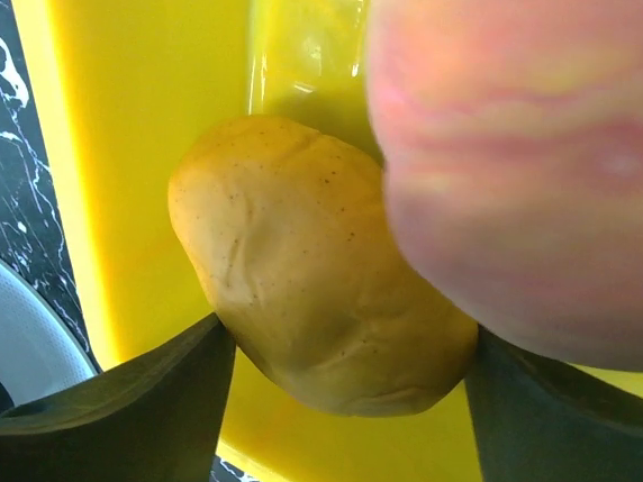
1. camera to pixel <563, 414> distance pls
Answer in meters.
0.074 meters.
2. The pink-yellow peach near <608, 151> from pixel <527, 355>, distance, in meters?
0.048 meters.
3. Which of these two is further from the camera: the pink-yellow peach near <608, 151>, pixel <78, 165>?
Pixel <78, 165>.
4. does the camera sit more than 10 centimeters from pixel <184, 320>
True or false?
True.
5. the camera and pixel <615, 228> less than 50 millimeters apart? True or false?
False.
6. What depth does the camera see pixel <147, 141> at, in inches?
5.1 inches.
